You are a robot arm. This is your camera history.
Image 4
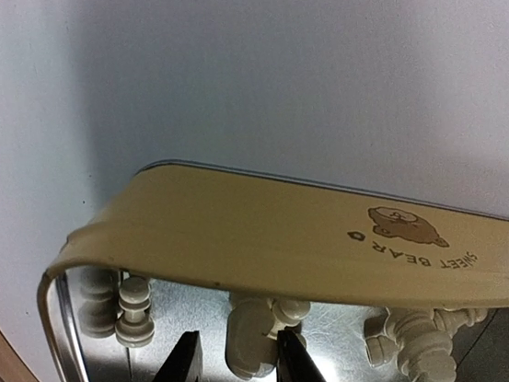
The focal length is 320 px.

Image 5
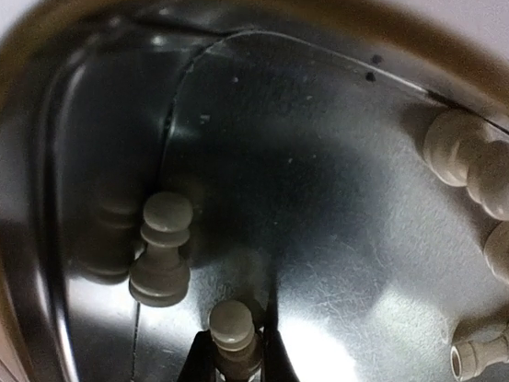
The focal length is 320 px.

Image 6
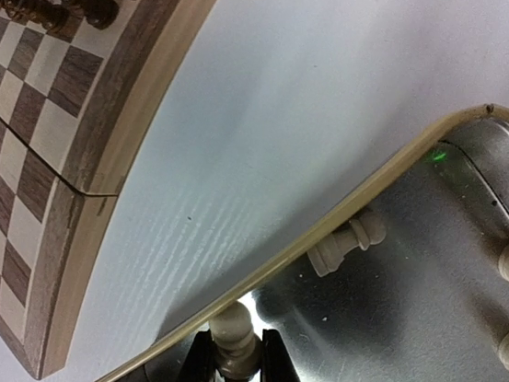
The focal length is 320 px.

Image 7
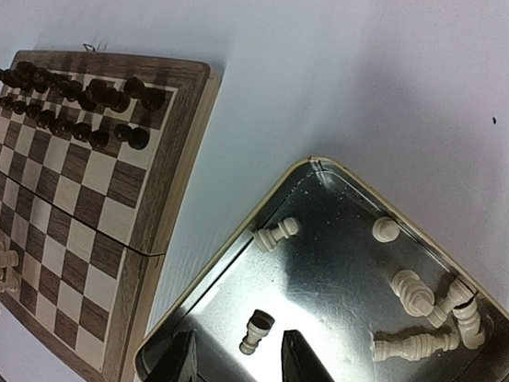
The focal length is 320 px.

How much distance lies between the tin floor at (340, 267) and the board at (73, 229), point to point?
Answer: 209mm
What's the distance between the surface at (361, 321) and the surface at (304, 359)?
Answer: 138mm
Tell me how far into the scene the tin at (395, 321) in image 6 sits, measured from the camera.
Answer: 110mm
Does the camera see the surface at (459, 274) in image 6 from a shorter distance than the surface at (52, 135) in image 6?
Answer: yes
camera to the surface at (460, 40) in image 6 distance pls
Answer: 101mm
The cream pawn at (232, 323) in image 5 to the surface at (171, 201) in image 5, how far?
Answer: 36mm
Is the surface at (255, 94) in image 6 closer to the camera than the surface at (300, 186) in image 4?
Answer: no
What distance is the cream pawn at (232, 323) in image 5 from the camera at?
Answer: 78mm
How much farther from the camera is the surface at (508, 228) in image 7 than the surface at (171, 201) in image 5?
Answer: 97mm
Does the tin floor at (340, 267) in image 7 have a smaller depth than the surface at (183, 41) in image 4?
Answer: no
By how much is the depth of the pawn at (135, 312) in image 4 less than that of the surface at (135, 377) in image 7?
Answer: 127mm
